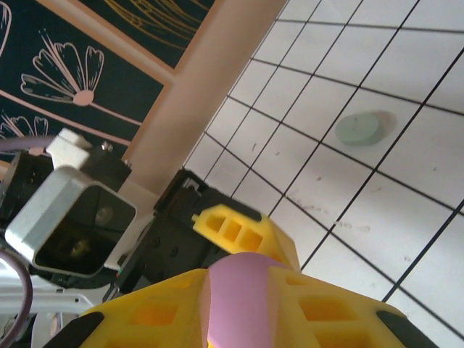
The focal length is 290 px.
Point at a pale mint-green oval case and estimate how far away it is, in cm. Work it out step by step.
Pixel: (362, 127)
Endpoints: (356, 113), (363, 146)
Apparent size = √((363 - 356)² + (146 - 113)²) = 34 px
Actual size ≈ 4.6 cm
Distance from the camera = focal length × actual size / apparent size = 290 × 4.6 / 34 = 39.2 cm
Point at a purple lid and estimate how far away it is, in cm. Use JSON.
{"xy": [239, 297], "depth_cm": 11.2}
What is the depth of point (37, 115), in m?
0.57
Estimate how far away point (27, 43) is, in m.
0.52
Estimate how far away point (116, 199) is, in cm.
13.6
